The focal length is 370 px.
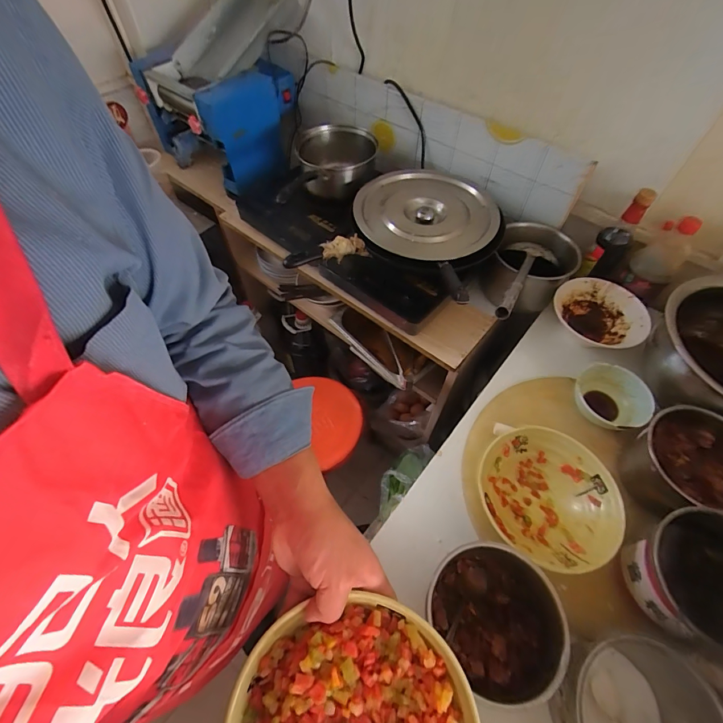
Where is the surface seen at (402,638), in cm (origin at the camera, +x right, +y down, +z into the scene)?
(3.4, 23.0, 31.0)

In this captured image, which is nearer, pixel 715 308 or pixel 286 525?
pixel 286 525

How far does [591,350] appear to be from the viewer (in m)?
0.71

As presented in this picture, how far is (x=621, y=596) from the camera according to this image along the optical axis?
49.6 centimetres

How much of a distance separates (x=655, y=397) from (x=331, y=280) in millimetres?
624

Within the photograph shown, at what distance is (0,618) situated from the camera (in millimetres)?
163

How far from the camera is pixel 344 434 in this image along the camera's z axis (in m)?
0.99

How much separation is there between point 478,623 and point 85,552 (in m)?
0.47

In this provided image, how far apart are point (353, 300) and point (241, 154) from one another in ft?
1.79

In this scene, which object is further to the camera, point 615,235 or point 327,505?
point 615,235

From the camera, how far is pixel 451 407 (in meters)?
1.02

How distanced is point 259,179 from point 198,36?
323 millimetres

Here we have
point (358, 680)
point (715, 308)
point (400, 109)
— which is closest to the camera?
point (358, 680)

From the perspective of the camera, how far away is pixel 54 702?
7.23 inches

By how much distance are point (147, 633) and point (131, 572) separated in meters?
0.04

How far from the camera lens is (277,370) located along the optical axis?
1.202 ft

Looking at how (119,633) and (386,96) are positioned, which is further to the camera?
(386,96)

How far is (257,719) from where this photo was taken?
298 mm

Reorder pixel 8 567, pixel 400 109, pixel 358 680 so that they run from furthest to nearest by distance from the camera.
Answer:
pixel 400 109, pixel 358 680, pixel 8 567

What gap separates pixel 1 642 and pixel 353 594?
0.23m

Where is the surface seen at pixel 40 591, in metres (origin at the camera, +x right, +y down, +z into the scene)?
(-0.147, 0.105, 0.171)

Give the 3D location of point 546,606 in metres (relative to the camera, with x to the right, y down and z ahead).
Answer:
(0.231, 0.305, 0.466)

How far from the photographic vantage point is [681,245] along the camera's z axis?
0.63 m
